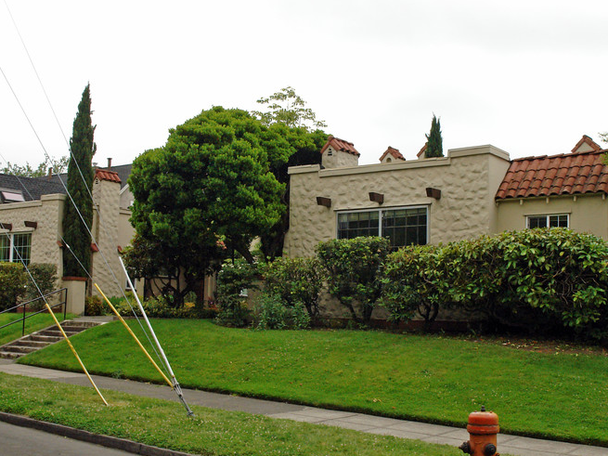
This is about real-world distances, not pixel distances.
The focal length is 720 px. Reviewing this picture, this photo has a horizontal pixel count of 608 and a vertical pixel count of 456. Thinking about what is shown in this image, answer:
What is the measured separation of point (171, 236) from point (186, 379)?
709 centimetres

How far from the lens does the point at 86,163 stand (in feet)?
85.3

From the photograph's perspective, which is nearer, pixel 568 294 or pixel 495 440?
pixel 495 440

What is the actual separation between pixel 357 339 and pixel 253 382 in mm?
3237

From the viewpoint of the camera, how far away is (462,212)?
18.4 metres

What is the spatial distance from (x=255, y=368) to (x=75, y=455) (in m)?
6.25

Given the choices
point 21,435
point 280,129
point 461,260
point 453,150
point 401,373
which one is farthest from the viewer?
point 280,129

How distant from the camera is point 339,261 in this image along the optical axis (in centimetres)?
1835

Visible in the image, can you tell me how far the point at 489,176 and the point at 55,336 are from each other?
12.3m

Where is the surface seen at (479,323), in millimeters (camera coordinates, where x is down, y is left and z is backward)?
(2219, -4072, -16603)

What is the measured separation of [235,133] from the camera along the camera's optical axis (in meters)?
21.3

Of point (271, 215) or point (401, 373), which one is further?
point (271, 215)

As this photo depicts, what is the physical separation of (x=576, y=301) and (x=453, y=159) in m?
5.57

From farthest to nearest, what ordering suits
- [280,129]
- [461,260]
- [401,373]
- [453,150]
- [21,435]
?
[280,129] → [453,150] → [461,260] → [401,373] → [21,435]

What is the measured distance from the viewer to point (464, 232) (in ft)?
60.1

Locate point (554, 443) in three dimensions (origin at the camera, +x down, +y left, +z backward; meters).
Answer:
(2.94, -3.43, -9.74)

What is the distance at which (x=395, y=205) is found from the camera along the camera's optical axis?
19559 millimetres

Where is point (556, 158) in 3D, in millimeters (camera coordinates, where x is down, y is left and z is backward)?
(-1783, -6474, -18398)

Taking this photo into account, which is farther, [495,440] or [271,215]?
[271,215]

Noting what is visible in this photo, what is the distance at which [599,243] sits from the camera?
14.6 meters

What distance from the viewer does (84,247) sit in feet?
81.8

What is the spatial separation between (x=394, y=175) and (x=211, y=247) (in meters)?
6.34

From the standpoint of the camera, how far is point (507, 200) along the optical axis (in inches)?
712
